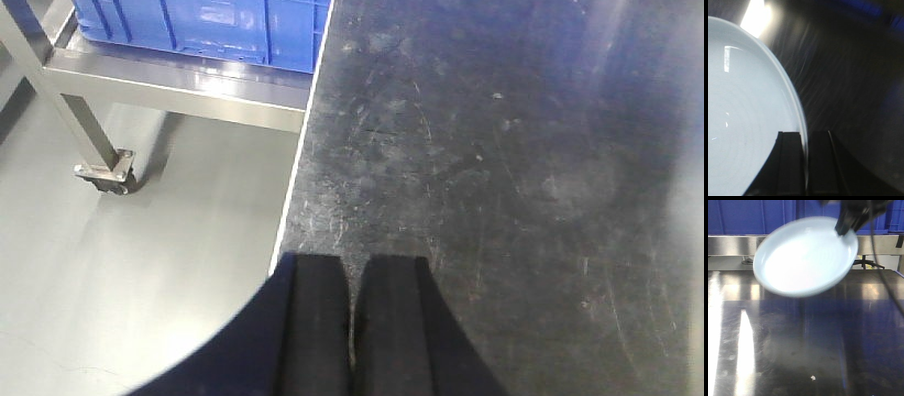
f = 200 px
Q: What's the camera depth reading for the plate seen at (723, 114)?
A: About 22.0 cm.
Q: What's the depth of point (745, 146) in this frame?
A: About 22.2 cm.
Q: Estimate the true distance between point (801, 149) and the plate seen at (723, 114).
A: About 15.0 cm.
